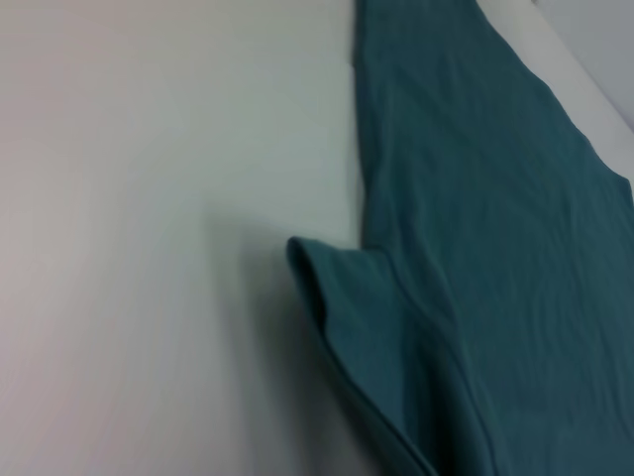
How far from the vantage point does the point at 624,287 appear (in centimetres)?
56.9

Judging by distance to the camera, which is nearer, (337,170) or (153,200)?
(153,200)

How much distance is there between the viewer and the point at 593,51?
3.159ft

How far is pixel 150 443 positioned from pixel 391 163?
211 millimetres

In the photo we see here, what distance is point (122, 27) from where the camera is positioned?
0.730ft

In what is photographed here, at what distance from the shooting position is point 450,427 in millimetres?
245

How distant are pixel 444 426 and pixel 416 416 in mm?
12

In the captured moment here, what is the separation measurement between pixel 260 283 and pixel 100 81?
0.09 m

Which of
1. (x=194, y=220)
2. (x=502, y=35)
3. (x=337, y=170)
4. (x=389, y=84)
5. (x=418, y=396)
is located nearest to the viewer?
(x=194, y=220)

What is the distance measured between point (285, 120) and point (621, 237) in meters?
0.50

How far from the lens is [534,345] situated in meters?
0.36

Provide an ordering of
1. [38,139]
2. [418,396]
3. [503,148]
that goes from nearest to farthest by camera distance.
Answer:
[38,139] < [418,396] < [503,148]

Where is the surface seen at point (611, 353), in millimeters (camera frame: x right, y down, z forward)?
(225, 84, 456)

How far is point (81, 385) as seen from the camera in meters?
0.15

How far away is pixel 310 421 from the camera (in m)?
0.20

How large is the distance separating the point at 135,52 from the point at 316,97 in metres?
0.11

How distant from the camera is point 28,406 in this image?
0.14m

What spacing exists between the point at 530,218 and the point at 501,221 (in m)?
0.06

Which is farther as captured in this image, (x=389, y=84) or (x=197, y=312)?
(x=389, y=84)

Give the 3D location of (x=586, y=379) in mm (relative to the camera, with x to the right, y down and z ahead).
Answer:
(179, 89, 396)

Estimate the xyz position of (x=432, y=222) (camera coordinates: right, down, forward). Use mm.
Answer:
(68, -11, 335)

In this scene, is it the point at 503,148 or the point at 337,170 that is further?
the point at 503,148

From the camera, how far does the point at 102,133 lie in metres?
0.19
